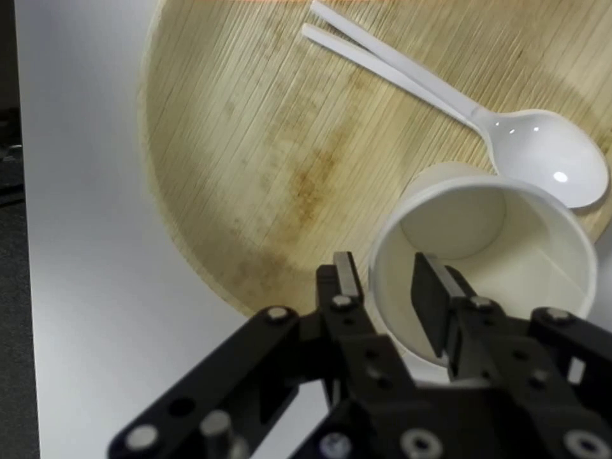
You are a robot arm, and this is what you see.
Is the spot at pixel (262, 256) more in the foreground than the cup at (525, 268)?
no
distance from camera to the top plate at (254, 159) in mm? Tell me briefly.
From the viewpoint of this photo, the top plate at (254, 159) is 262 mm away.
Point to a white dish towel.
I don't see a white dish towel.
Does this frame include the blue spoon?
no
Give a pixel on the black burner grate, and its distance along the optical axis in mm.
I don't see a black burner grate.
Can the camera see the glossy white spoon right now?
yes
